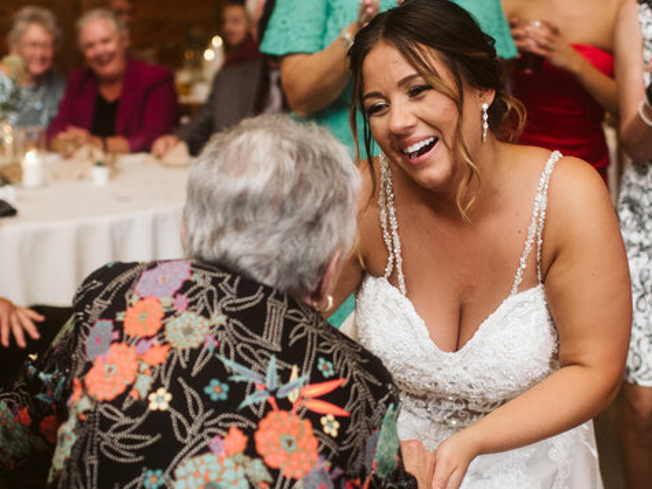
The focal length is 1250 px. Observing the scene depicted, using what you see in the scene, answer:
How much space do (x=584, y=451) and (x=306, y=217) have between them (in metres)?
0.93

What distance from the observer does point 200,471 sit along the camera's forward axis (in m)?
1.22

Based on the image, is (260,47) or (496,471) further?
(260,47)

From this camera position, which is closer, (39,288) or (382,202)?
(382,202)

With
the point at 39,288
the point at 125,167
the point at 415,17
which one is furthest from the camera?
the point at 125,167

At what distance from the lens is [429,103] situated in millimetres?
1826

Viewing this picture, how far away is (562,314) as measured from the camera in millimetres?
1930

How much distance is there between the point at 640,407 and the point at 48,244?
1.60 m

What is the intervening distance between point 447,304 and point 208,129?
9.37 ft

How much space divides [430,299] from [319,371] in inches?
31.1

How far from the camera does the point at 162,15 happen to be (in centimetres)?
941

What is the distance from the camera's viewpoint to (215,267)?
52.4 inches

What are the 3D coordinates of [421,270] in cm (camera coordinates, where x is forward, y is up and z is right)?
(205, -4, 16)

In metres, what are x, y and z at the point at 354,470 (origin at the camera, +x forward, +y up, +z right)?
(1.29, -0.24, 0.03)

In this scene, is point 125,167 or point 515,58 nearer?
point 515,58

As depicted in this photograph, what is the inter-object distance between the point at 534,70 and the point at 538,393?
1.55 m

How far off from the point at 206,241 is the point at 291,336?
150 millimetres

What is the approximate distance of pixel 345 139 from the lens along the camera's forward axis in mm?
2847

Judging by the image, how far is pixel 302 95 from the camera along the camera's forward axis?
9.08 feet

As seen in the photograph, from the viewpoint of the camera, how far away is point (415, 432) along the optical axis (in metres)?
2.09

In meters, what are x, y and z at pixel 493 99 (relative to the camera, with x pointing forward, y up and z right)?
(1.96, 0.22, 0.26)

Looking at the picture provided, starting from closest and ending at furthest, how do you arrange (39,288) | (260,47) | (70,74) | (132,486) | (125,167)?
1. (132,486)
2. (260,47)
3. (39,288)
4. (125,167)
5. (70,74)

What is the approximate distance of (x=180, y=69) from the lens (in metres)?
9.01
